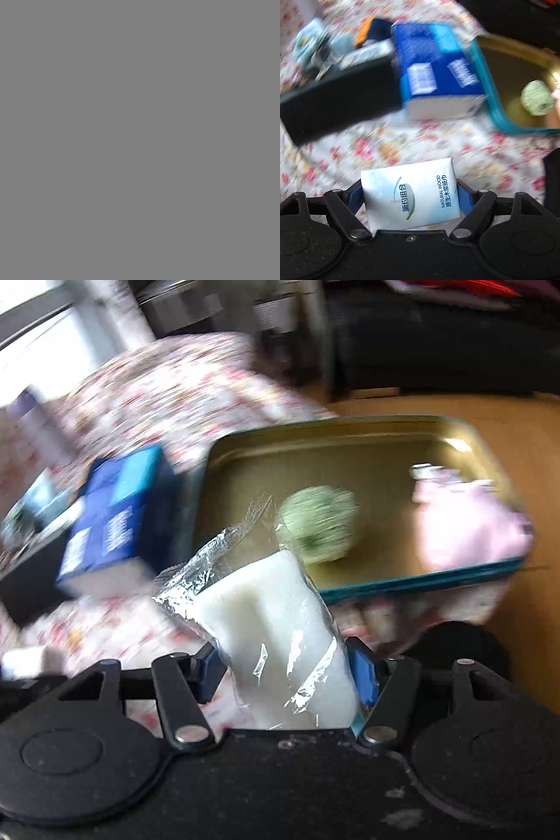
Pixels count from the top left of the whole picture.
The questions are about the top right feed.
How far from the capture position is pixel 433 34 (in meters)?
0.220

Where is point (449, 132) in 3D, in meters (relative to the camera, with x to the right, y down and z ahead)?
(0.039, -0.011, 0.231)

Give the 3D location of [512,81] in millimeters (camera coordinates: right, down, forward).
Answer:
(180, -112, 294)

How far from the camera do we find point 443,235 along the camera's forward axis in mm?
62

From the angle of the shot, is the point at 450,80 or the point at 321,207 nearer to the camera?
the point at 321,207

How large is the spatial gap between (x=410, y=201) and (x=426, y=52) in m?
0.176

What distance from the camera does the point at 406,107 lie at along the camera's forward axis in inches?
7.56

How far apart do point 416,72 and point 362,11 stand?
0.318m

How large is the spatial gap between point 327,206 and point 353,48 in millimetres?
259

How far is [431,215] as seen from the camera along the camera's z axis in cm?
11.6

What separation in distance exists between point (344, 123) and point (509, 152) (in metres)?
0.237

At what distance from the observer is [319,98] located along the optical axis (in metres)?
0.183

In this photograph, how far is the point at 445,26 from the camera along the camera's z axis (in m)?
0.236

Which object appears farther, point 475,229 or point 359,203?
point 359,203

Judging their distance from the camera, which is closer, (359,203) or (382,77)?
(359,203)

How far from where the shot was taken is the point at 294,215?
2.32 inches

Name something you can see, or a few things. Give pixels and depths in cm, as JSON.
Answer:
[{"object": "single white tissue pack", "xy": [410, 197], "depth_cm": 11.6}, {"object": "flowered cloth", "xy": [433, 143], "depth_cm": 22.7}]

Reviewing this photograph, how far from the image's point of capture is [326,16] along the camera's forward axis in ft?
1.080
